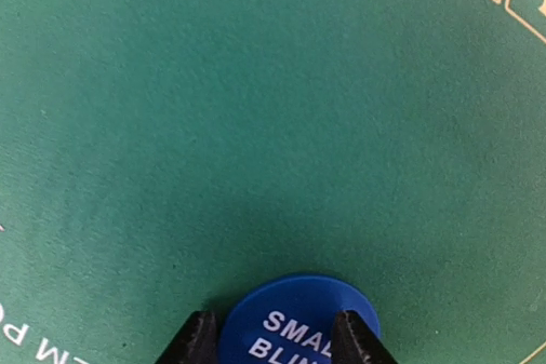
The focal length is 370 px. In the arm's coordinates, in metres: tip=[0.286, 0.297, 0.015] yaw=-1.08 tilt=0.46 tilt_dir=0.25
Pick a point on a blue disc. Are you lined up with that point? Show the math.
Blue disc: at (275, 347)
Where the gripper would land: (275, 331)
Error right in the image ≈ -0.001 m
Error up in the image ≈ -0.005 m
Image right, in the arm's axes = (cos(yaw), sin(yaw)) = (cos(-1.08), sin(-1.08)) = (0.471, -0.882)
Image up, in the arm's axes = (-sin(yaw), cos(yaw)) = (0.882, 0.471)
Move = error right × image right + error up × image up = -0.001 × (0.471, -0.882) + (-0.005) × (0.882, 0.471) = (-0.005, -0.001) m
New position = tip + move = (0.286, 0.297) + (-0.005, -0.001) = (0.281, 0.296) m
Distance to move = √((-0.005)² + (-0.001)²) = 0.005 m
Lined up (within 0.02 m)? 0.005 < 0.02, so yes
